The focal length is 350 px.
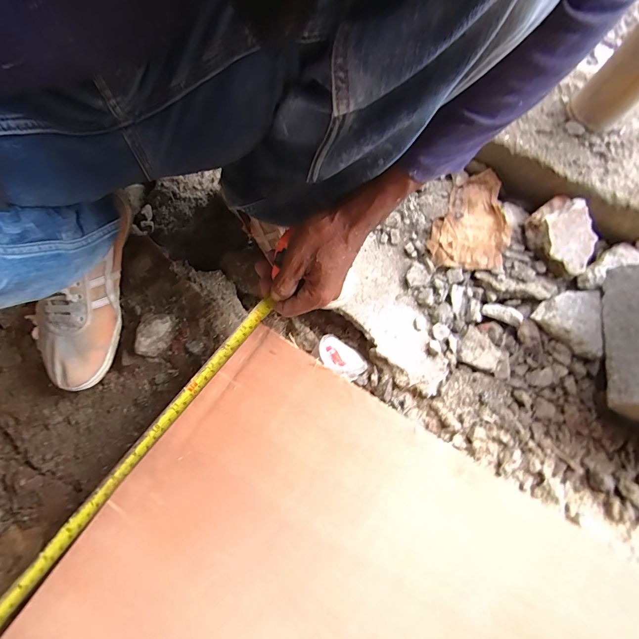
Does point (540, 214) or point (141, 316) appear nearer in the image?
point (141, 316)

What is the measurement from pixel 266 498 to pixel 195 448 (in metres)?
0.089

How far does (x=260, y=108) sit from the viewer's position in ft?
0.924

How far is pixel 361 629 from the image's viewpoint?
0.319 metres

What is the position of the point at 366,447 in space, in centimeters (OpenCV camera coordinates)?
(4.9, 13.4, 37.2)

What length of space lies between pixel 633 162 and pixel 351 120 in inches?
22.73

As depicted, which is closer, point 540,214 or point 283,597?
point 283,597

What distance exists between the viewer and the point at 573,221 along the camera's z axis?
1.818ft

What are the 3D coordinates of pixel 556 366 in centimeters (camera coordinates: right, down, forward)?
(35.6, 7.1, 53.1)

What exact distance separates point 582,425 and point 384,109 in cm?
52.5

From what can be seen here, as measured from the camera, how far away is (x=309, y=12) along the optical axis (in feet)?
0.600

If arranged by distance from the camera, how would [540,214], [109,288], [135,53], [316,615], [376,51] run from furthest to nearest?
[540,214] > [109,288] > [316,615] > [135,53] > [376,51]

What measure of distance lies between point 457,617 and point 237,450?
0.838ft

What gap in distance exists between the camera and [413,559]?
13.35 inches

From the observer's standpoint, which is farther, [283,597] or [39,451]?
[39,451]

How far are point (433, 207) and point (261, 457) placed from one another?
1.572ft

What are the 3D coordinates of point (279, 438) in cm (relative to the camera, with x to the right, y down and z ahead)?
(-4.3, 12.5, 37.3)

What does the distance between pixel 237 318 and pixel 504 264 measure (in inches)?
16.79

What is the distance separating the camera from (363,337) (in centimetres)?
54.2

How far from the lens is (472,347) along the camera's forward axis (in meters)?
0.537

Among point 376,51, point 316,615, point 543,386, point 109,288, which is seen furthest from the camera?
point 543,386

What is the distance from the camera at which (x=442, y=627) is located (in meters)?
0.320

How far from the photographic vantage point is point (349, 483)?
14.17 inches
